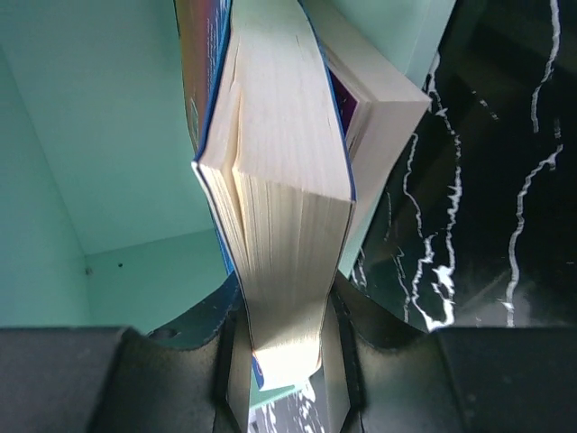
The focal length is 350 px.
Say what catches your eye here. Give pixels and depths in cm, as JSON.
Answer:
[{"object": "shelf", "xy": [108, 135], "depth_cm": 31.9}, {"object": "blue book", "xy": [279, 216], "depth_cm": 7.8}]

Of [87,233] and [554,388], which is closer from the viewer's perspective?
[554,388]

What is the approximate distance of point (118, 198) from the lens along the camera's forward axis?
0.369 m

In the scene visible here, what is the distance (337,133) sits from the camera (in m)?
0.084

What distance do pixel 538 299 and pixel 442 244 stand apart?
41mm

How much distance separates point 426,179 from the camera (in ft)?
0.492

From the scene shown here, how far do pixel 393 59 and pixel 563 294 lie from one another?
0.099m

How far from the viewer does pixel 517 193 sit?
11.6 cm

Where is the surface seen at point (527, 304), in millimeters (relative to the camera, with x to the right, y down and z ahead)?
(81, 29, 120)

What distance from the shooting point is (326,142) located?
0.082m

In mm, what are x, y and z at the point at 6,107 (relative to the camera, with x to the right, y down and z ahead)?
(-196, -77, 240)

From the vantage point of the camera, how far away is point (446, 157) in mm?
138

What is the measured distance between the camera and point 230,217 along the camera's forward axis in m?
0.079

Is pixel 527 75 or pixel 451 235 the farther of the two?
pixel 451 235

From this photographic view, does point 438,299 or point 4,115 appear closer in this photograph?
point 438,299

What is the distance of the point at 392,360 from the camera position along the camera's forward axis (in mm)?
45

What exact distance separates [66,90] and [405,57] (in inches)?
10.81

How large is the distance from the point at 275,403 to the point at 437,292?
37.4 centimetres
